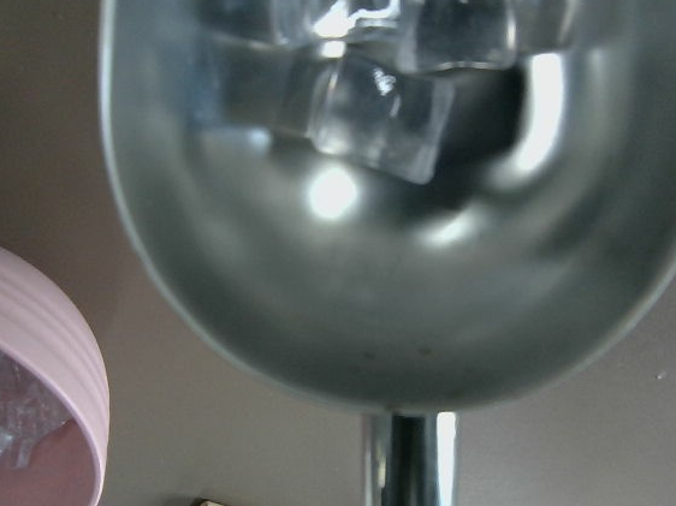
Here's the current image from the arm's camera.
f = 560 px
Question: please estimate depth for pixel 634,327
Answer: The camera is 34.8 cm from pixel 634,327.

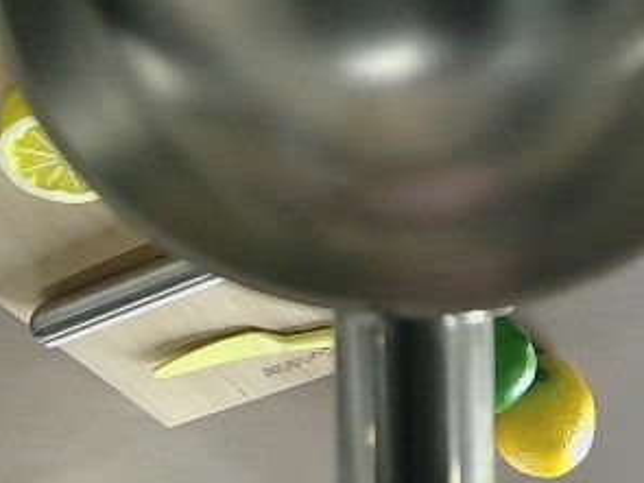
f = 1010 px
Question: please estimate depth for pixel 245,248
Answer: The camera is 10.4 cm from pixel 245,248.

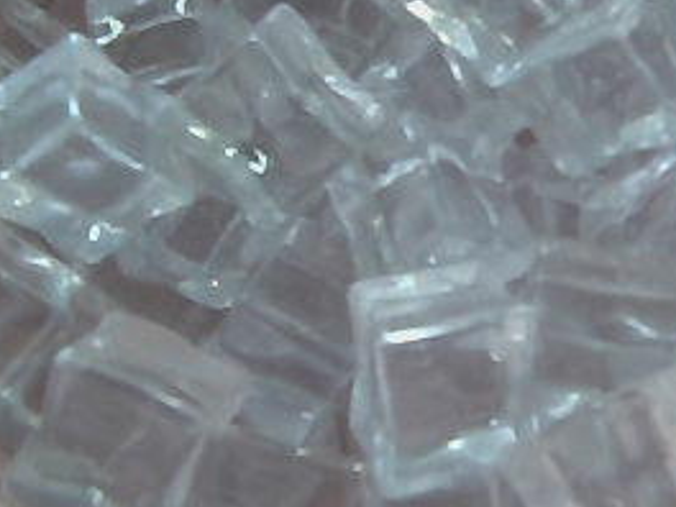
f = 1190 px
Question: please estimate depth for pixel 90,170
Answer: The camera is 18.2 cm from pixel 90,170.

